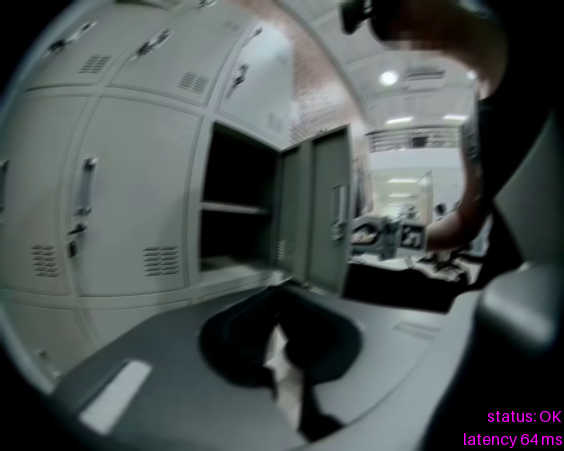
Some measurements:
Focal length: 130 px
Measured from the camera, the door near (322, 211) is 309 mm away.
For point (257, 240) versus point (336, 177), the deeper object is point (257, 240).
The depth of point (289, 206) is 394 mm.
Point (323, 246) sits 304 mm from the camera.
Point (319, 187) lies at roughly 315 mm from the camera.
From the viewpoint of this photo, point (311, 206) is 326 mm away.
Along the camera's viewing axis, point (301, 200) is 347 mm out.
